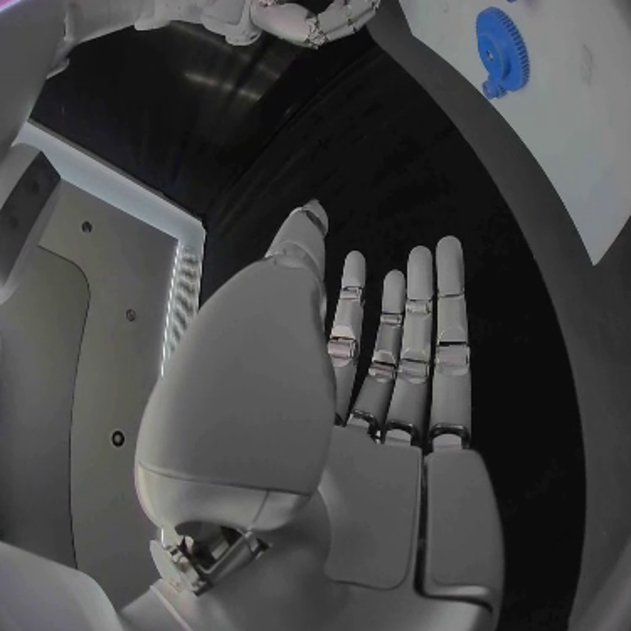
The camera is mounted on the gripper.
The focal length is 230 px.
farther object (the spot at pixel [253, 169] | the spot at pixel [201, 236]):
spot at pixel [201, 236]
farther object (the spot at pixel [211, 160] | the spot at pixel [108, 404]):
spot at pixel [211, 160]
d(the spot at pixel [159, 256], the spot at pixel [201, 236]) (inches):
14.7
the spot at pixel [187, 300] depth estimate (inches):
53.1
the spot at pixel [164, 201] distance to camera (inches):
48.7
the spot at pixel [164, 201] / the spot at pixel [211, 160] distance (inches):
16.9
